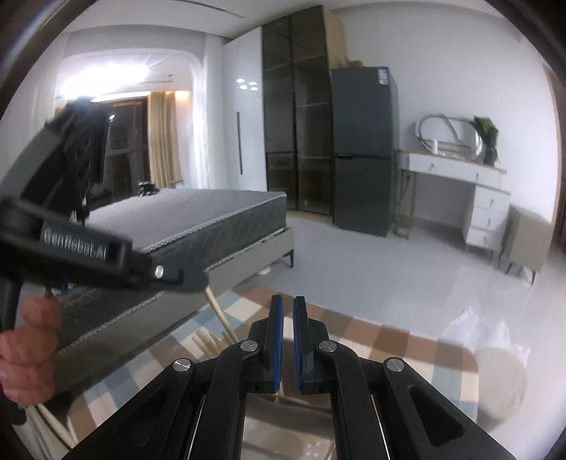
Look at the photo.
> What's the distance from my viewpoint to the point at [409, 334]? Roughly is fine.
14 inches
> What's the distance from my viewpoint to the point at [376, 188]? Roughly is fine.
62 inches
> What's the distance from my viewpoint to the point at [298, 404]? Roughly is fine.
6 inches
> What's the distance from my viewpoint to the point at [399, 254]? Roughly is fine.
56 inches
